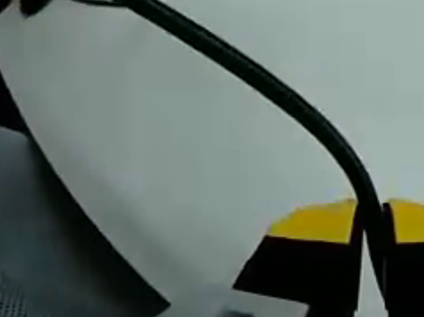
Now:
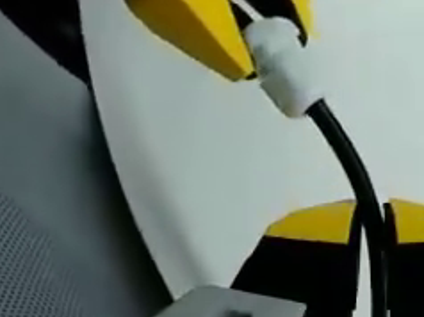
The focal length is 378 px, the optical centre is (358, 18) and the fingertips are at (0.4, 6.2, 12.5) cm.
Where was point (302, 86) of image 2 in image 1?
out of view
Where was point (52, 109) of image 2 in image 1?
out of view
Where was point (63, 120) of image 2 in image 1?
[11, 169]
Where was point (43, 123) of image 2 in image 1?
out of view
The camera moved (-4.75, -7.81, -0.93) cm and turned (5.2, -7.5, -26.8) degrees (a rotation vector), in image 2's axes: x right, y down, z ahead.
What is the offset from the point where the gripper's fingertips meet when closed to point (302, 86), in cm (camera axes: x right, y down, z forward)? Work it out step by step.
In image 1: out of view, so can't triangulate
Estimated depth: about 10.8 cm
Right of the camera = (x - centre x) * depth / focal length = (302 - 358) * 10.8 / 378 = -1.6 cm
Down from the camera = (y - centre y) * depth / focal length = (86 - 18) * 10.8 / 378 = 1.9 cm
Offset = (right, down, depth) - fingertips = (-1.6, 1.9, 10.8) - (0.4, 6.2, 12.5) = (-2.0, -4.3, -1.7) cm
Between the fingers? no
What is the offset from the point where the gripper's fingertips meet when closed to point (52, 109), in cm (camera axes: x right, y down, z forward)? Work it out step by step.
In image 1: out of view, so can't triangulate
Estimated depth: about 22.3 cm
Right of the camera: about -24.7 cm
Down from the camera: about 7.4 cm
Offset = (right, down, depth) - fingertips = (-24.7, 7.4, 22.3) - (0.4, 6.2, 12.5) = (-25.1, 1.2, 9.8) cm
Between the fingers? no
